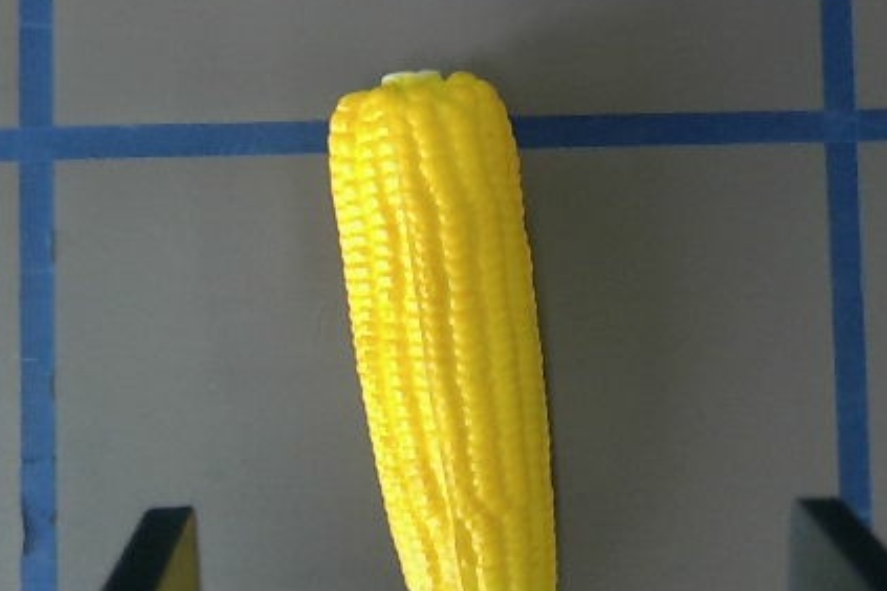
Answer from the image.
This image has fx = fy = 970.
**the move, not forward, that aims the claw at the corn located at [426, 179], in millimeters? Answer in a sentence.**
To face the corn located at [426, 179] head-on, the hand should translate 8 millimetres left and 48 millimetres up.

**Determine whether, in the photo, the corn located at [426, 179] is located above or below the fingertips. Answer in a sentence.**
In the photo, the corn located at [426, 179] is above the fingertips.

